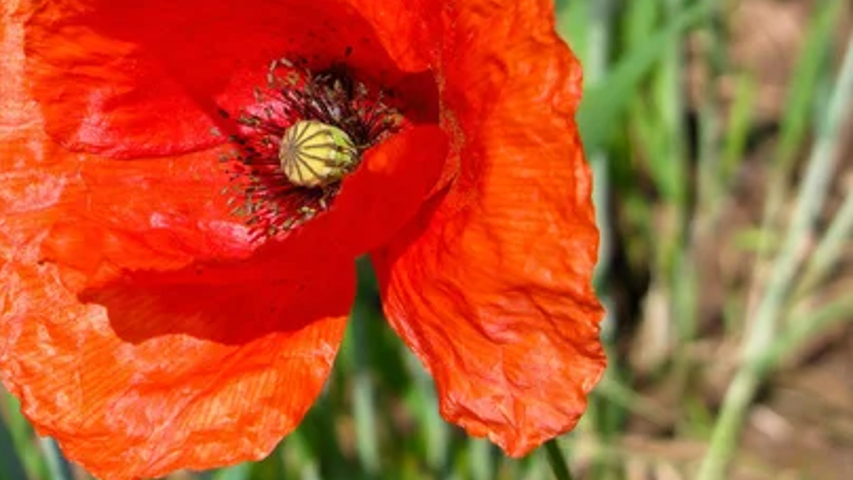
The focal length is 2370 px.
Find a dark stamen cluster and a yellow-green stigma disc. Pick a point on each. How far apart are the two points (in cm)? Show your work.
Dark stamen cluster: at (271, 127), depth: about 28.2 cm
Yellow-green stigma disc: at (317, 155), depth: about 26.9 cm
Gap in the image plane: about 0.6 cm
Depth gap = 28.2 - 26.9 = 1.3 cm
Straight-line distance = sqrt(gap in the image plane^2 + depth gap^2) = sqrt(0.6^2 + 1.3^2) = 1.4 cm
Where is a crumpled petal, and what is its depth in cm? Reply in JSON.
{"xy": [497, 127], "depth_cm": 23.3}
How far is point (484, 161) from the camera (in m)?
0.24
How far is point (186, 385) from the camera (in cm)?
24.9
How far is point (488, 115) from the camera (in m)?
0.23
